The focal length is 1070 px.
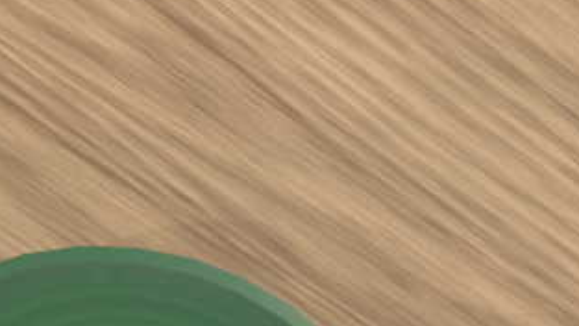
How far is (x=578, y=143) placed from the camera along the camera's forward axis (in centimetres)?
22.2

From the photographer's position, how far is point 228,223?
0.734 ft

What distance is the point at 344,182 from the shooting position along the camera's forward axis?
223 mm

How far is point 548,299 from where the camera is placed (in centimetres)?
22.9

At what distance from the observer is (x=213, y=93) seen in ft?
0.716

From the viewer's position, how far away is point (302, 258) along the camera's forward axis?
0.740 ft

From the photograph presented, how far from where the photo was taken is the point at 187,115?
21.9 cm

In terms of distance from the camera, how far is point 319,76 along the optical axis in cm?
21.8
